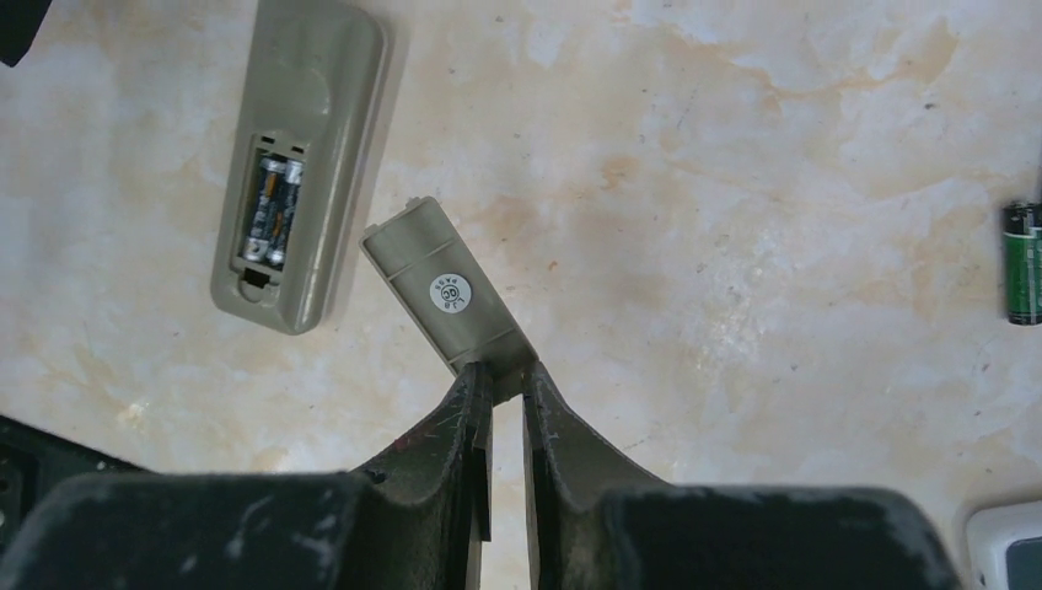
The actual length of the loose grey battery cover seen at 447,295 is close to 6 cm.
Of the loose grey battery cover seen at 447,295 and the remote control seen at 301,160, nearest the camera position is the loose grey battery cover.
To grasp the loose grey battery cover seen at 447,295, the gripper must open about 2 cm.
